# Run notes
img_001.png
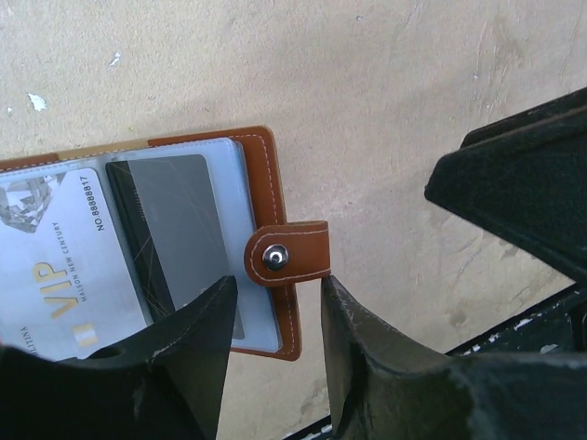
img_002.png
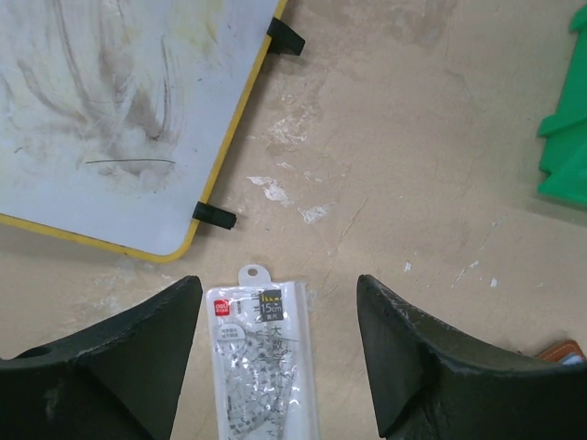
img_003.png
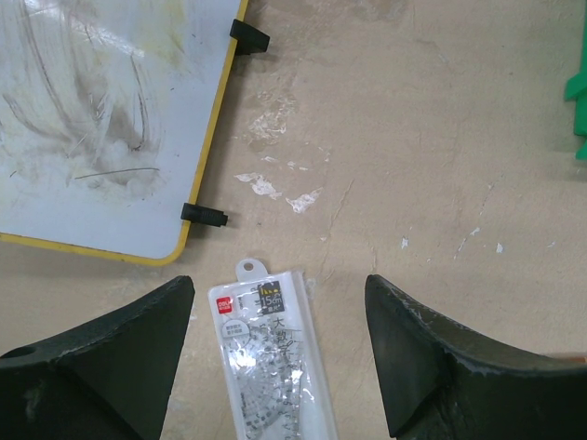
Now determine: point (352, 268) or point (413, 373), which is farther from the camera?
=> That's point (352, 268).
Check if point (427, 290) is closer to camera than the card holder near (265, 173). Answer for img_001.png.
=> No.
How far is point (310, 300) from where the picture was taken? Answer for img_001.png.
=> 21.4cm or so.
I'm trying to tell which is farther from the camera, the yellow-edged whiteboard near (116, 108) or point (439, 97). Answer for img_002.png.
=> Point (439, 97), I'd say.
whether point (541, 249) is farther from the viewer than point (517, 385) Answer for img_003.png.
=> Yes.
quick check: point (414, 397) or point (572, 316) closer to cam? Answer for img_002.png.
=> It looks like point (414, 397) is nearer.
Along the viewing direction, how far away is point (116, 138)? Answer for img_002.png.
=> Maybe 23.7cm.
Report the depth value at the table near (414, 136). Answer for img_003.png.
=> Looks like 28.8cm.
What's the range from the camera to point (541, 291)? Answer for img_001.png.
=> Depth: 27.0cm.
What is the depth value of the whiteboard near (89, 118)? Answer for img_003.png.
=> Looks like 25.1cm.
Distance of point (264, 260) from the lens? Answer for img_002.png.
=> It's 29.8cm away.
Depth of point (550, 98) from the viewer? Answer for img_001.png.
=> It's about 22.7cm away.
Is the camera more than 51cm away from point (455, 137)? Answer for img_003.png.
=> No.
